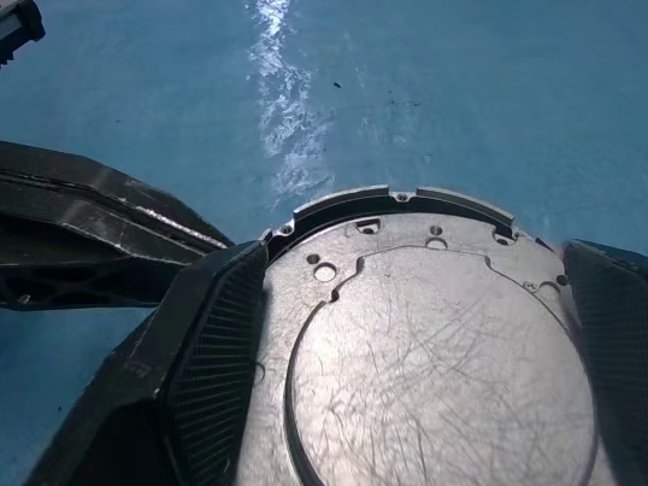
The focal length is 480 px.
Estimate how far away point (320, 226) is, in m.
0.126
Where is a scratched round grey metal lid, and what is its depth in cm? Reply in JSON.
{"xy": [420, 364], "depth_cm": 8.5}
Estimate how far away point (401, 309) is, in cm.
9.4
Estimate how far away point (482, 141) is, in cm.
20.7
